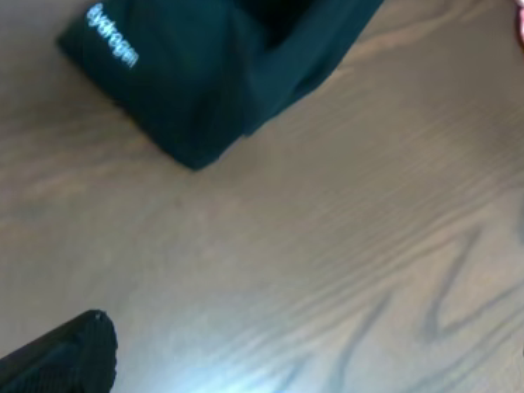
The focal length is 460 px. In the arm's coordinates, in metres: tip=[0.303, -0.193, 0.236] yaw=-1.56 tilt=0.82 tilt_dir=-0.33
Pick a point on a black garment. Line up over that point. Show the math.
Black garment: at (226, 24)
Going straight down, the gripper lands at: (191, 318)
Gap right in the image ≈ 0.002 m
Gap up in the image ≈ 0.204 m
Image right, in the arm's axes = (cos(yaw), sin(yaw)) = (cos(-1.56), sin(-1.56)) = (0.011, -1.000)
Image up, in the arm's axes = (-sin(yaw), cos(yaw)) = (1.000, 0.011)
Move = gap right × image right + gap up × image up = 0.002 × (0.011, -1.000) + 0.204 × (1.000, 0.011) = (0.204, 0.000) m
Goal = tip + move = (0.303, -0.193) + (0.204, 0.000) = (0.507, -0.193) m
Distance to move = √(0.204² + 0.000²) = 0.204 m
Lined up before the move (within 0.02 m)? 0.204 ≥ 0.02, so no
